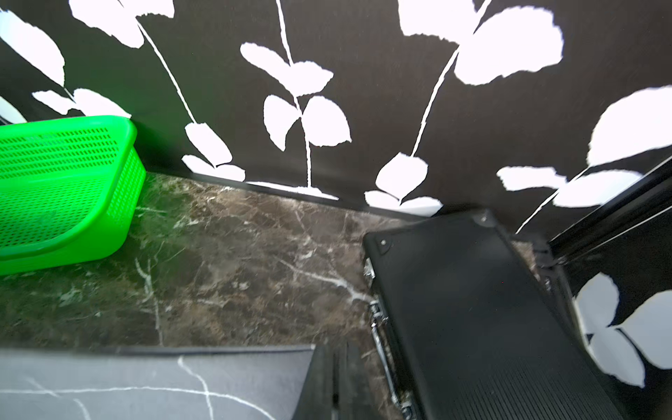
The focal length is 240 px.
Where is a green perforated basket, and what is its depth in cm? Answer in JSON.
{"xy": [62, 189], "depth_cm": 47.1}
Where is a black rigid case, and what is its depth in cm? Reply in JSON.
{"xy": [472, 320], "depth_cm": 28.0}
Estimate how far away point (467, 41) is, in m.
0.236
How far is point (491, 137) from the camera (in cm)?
30.8
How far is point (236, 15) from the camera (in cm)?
26.2
